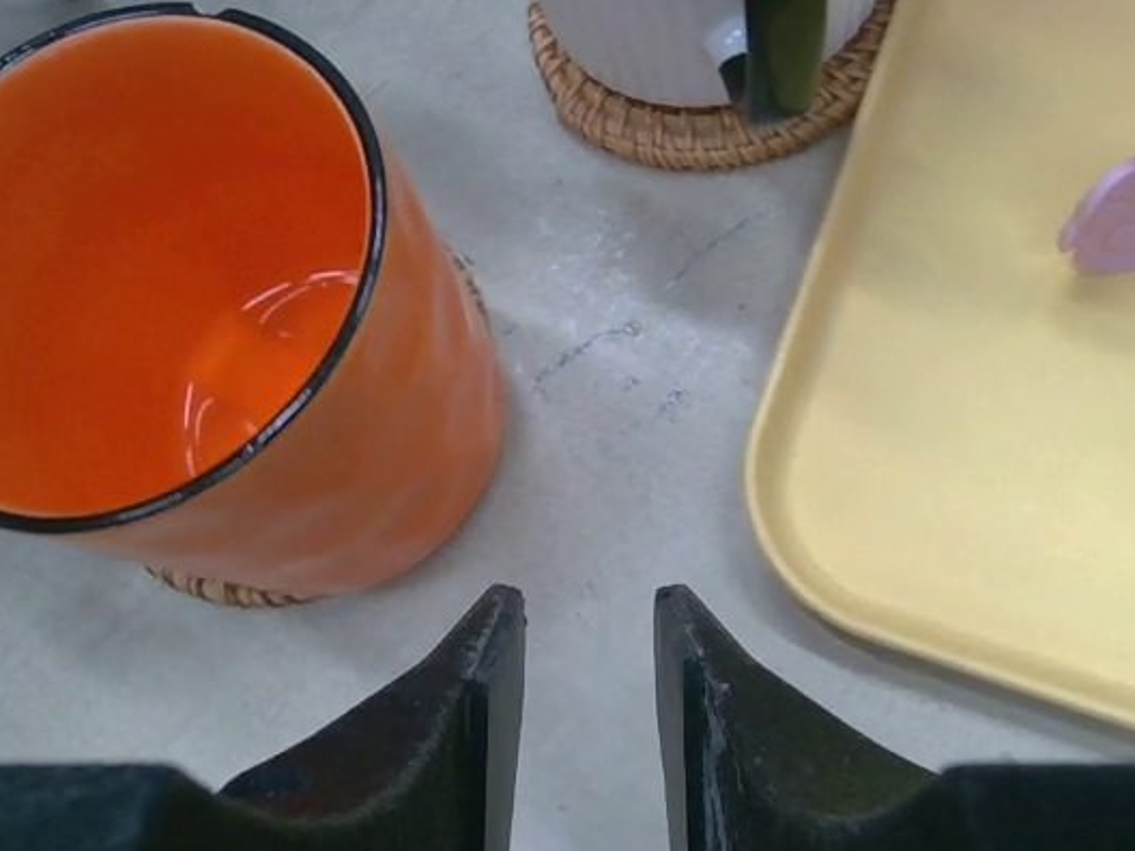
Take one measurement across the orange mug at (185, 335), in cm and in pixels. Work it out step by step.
True span ≈ 7.7 cm
Edge pixels: (42, 534), (357, 98)
Span in pixels = √((357 - 42)² + (534 - 98)²) = 538 px
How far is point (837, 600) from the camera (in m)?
0.196
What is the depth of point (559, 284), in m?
0.228
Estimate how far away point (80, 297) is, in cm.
18.1
